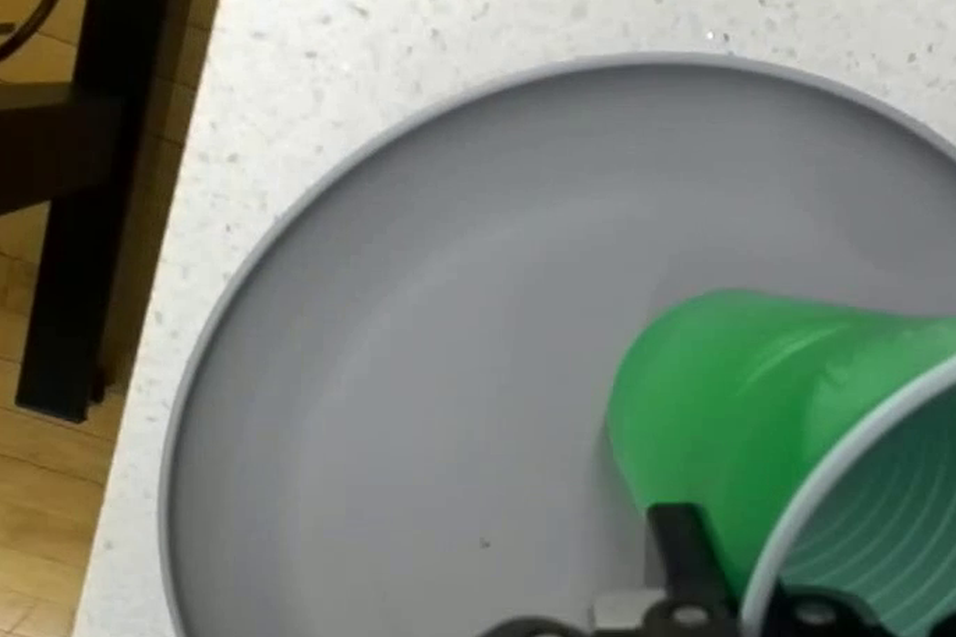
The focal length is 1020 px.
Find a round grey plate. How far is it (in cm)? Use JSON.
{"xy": [399, 510], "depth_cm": 29.1}
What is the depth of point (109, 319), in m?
1.137
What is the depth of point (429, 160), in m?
0.249
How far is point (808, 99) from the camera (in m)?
0.246
